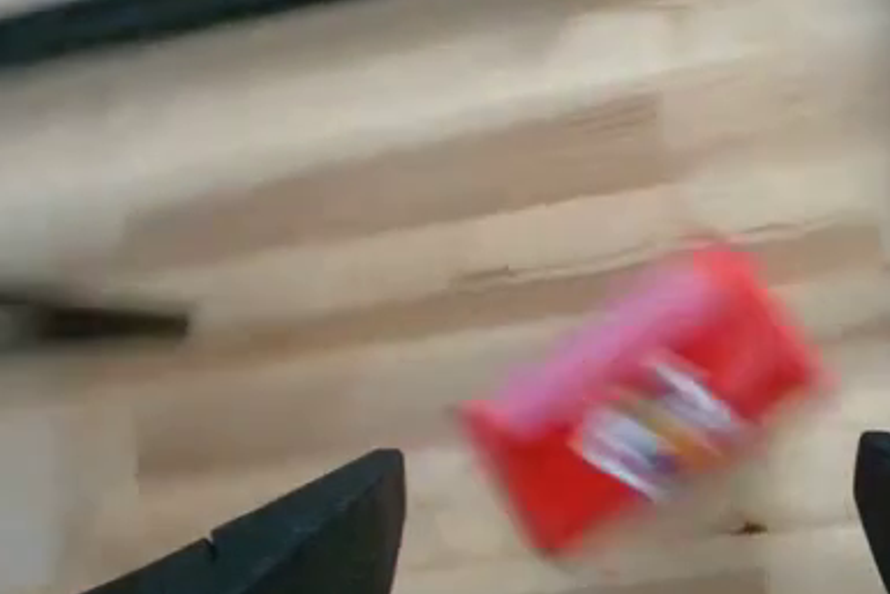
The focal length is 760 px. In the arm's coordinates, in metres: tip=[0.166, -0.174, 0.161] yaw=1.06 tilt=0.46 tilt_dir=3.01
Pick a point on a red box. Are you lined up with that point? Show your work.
Red box: at (625, 417)
Spot straight below the gripper: (652, 438)
Error right in the image ~ -0.006 m
Error up in the image ~ 0.005 m
Image right, in the arm's axes = (cos(yaw), sin(yaw)) = (cos(1.06), sin(1.06)) = (0.489, 0.872)
Image up, in the arm's axes = (-sin(yaw), cos(yaw)) = (-0.872, 0.489)
Move = error right * image right + error up * image up = -0.006 * (0.489, 0.872) + 0.005 * (-0.872, 0.489) = (-0.007, -0.003) m
Goal = tip + move = (0.166, -0.174) + (-0.007, -0.003) = (0.159, -0.177) m
Length of the move = sqrt((-0.007)**2 + (-0.003)**2) = 0.008 m
Lined up (within 0.02 m)? 0.008 < 0.02, so yes
